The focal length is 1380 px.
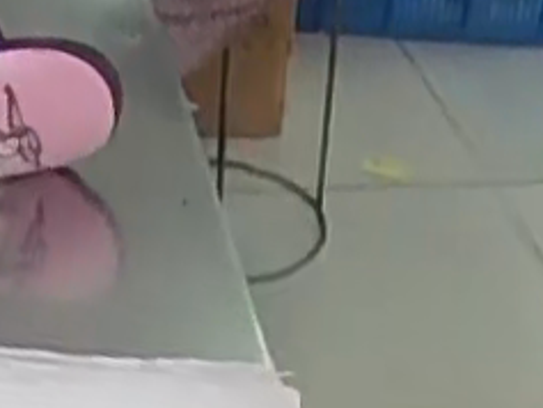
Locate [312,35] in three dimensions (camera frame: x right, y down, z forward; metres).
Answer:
(0.075, -0.307, 2.534)

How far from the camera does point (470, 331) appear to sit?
224.7cm

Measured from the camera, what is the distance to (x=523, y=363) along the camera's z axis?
86.87 inches

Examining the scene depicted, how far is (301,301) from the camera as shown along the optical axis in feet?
7.449

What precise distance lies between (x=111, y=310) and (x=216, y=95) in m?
1.163

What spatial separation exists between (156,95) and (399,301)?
112.4cm

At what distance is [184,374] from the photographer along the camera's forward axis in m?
0.723

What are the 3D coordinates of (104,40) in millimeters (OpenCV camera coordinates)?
(-140, -138, 1150)

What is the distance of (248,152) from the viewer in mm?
2366

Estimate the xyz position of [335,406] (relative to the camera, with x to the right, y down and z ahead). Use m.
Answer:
(0.101, 0.325, 2.253)

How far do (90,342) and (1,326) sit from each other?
0.216 feet

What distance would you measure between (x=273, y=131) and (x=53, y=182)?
4.933 ft

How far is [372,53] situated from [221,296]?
187.1 centimetres

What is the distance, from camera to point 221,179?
7.618 feet

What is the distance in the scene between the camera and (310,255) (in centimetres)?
240.2

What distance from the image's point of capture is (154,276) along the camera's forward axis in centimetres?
97.7

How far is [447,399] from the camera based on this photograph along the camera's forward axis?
225.6cm
